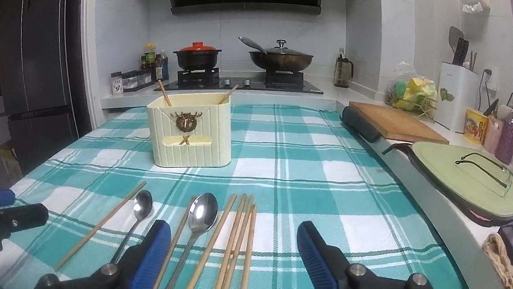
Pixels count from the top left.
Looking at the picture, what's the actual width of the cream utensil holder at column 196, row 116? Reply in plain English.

15.2 cm

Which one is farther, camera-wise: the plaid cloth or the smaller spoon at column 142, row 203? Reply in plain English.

The plaid cloth, it's more distant.

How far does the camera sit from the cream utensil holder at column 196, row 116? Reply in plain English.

Around 39.7 cm.

